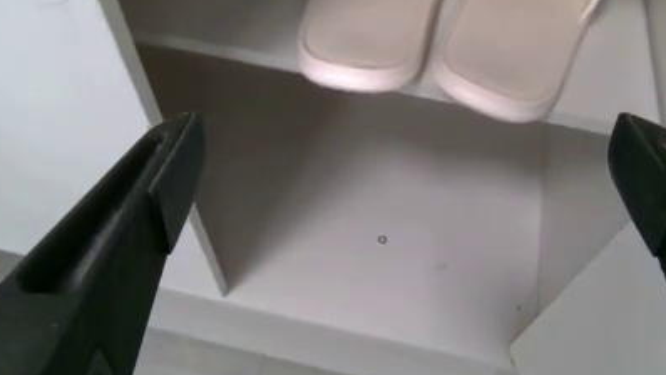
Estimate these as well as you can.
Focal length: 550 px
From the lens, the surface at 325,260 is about 48 cm away.
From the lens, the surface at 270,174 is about 52 cm away.
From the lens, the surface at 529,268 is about 46 cm away.
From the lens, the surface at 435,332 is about 44 cm away.
